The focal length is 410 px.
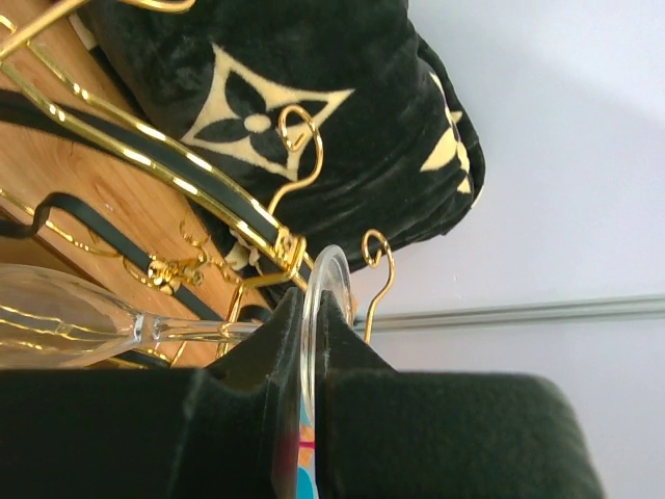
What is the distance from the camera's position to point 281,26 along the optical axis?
0.350m

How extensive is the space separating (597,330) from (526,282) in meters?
0.145

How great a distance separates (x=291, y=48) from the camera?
36.0 centimetres

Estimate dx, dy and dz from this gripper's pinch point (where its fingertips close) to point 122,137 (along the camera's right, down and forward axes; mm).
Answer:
(-71, -61, 2)

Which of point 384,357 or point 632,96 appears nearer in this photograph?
point 632,96

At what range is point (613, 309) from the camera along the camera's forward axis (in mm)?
732

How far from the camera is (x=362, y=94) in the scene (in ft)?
1.302

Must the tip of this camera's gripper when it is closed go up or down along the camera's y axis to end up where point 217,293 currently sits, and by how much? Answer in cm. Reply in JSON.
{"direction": "down", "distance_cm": 4.4}

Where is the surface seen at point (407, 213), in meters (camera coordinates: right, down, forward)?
(0.094, -0.040, 0.486)

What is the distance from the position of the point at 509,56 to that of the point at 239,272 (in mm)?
484

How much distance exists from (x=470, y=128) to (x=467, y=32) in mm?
128

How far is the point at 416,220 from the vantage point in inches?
19.69

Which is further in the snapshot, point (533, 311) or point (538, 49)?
point (533, 311)

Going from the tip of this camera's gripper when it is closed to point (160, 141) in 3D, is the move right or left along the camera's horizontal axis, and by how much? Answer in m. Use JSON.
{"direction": "left", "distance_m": 0.060}

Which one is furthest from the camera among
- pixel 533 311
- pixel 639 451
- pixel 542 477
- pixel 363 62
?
pixel 533 311

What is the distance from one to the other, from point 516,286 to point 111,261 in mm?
706

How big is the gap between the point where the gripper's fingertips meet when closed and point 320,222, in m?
0.312

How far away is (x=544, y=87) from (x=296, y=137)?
39.1cm

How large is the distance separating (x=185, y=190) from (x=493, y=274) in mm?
737

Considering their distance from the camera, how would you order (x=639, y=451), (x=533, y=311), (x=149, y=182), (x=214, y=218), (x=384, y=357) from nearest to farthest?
(x=149, y=182), (x=214, y=218), (x=639, y=451), (x=533, y=311), (x=384, y=357)

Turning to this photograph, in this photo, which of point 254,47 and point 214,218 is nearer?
point 254,47

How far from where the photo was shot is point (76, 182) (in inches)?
15.72

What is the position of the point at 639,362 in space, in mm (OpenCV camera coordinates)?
(512, 190, 660)

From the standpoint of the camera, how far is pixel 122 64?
1.296 feet

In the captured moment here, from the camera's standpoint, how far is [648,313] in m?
0.708

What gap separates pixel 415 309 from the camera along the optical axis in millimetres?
907

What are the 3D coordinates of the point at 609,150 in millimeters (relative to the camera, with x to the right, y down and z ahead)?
(414, -143, 591)
